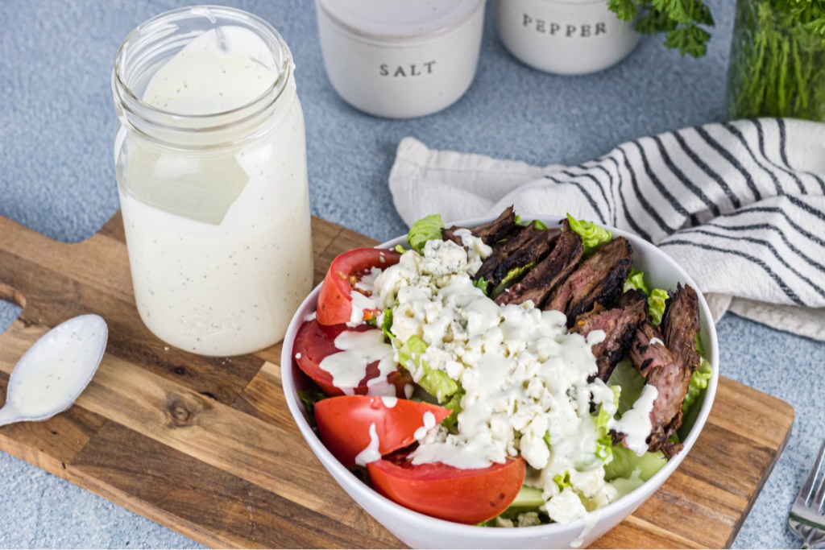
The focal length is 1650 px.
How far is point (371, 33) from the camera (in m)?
0.90
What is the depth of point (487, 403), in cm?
66.3
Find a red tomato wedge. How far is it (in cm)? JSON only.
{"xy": [450, 488], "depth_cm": 65.2}
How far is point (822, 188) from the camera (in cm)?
86.3
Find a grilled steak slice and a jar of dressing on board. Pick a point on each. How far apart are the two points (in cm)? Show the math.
Grilled steak slice: at (668, 364), depth ≈ 69.4 cm
Jar of dressing on board: at (211, 179), depth ≈ 71.8 cm
Difference in the image plane ≈ 21.0 cm
Depth difference = 71.8 - 69.4 = 2.4 cm
Total distance = √(difference in the image plane² + depth difference²) = √(21.0² + 2.4²) = 21.1 cm
